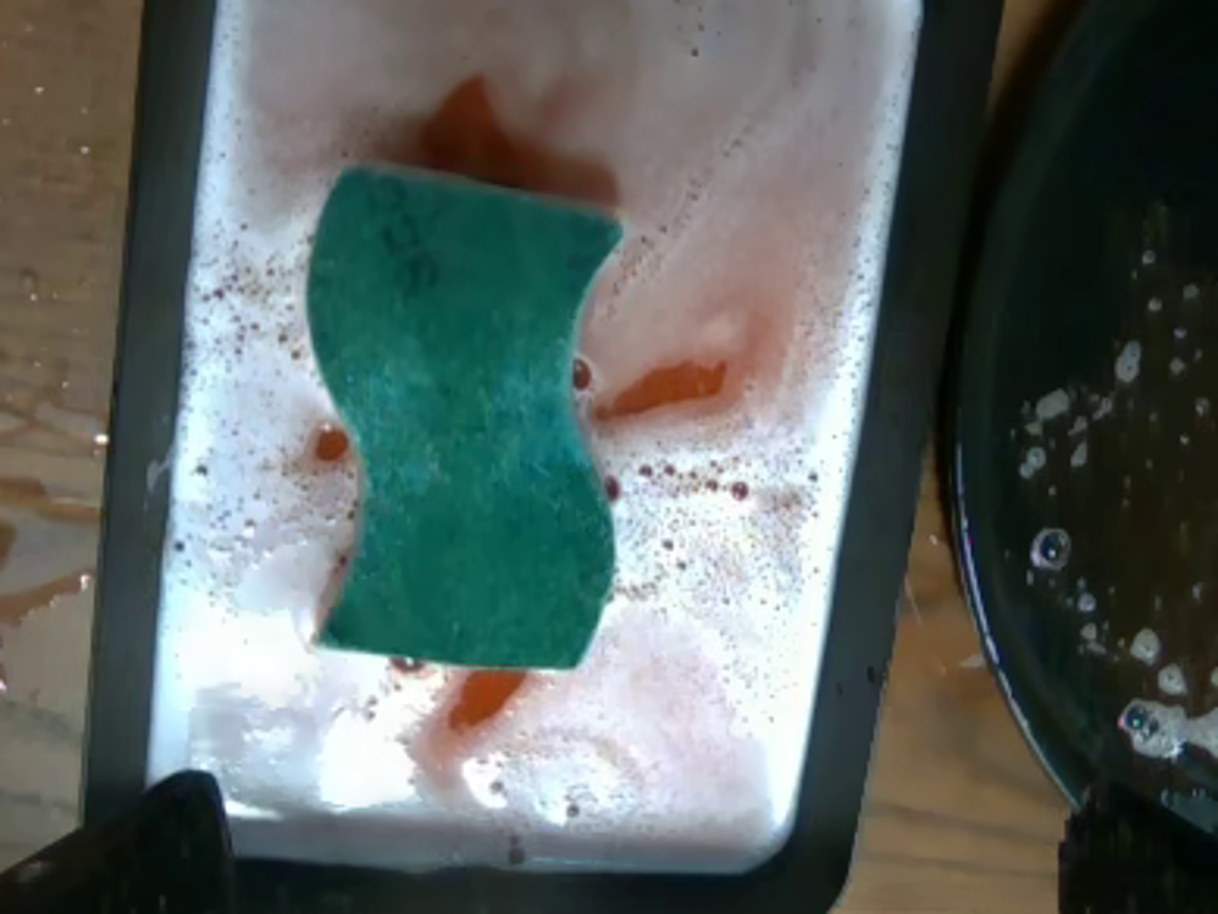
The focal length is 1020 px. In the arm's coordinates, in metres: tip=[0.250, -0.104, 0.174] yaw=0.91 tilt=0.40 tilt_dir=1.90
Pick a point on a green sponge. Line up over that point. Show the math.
Green sponge: pixel (461, 424)
Going straight down, the gripper lands at: (500, 526)
Error right in the image ≈ -0.010 m
Error up in the image ≈ 0.025 m
Image right, in the arm's axes = (cos(yaw), sin(yaw)) = (cos(0.91), sin(0.91)) = (0.614, 0.790)
Image up, in the arm's axes = (-sin(yaw), cos(yaw)) = (-0.790, 0.614)
Move = error right · image right + error up · image up = -0.010 · (0.614, 0.790) + 0.025 · (-0.790, 0.614) = (-0.026, 0.007) m
Goal = tip + move = (0.250, -0.104) + (-0.026, 0.007) = (0.224, -0.097) m
Distance to move = √((-0.026)² + 0.007²) = 0.027 m
Already lined up (within 0.02 m)? 0.027 ≥ 0.02, so no
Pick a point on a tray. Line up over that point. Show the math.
Tray: pixel (834, 658)
Going straight down, the gripper lands at: (500, 526)
Error right in the image ≈ 0.093 m
Error up in the image ≈ -0.043 m
Image right, in the arm's axes = (cos(yaw), sin(yaw)) = (cos(0.91), sin(0.91)) = (0.614, 0.790)
Image up, in the arm's axes = (-sin(yaw), cos(yaw)) = (-0.790, 0.614)
Move = error right · image right + error up · image up = 0.093 · (0.614, 0.790) + (-0.043) · (-0.790, 0.614) = (0.091, 0.047) m
Goal = tip + move = (0.250, -0.104) + (0.091, 0.047) = (0.341, -0.057) m
Distance to move = √(0.091² + 0.047²) = 0.102 m
Already lined up (within 0.02 m)? 0.102 ≥ 0.02, so no
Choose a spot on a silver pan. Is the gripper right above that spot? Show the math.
Silver pan: pixel (956, 220)
Going straight down, the gripper lands at: (500, 526)
Error right in the image ≈ 0.125 m
Error up in the image ≈ 0.079 m
Image right, in the arm's axes = (cos(yaw), sin(yaw)) = (cos(0.91), sin(0.91)) = (0.614, 0.790)
Image up, in the arm's axes = (-sin(yaw), cos(yaw)) = (-0.790, 0.614)
Move = error right · image right + error up · image up = 0.125 · (0.614, 0.790) + 0.079 · (-0.790, 0.614) = (0.014, 0.147) m
Goal = tip + move = (0.250, -0.104) + (0.014, 0.147) = (0.264, 0.043) m
Distance to move = √(0.014² + 0.147²) = 0.148 m
Lined up (within 0.02 m)? 0.148 ≥ 0.02, so no
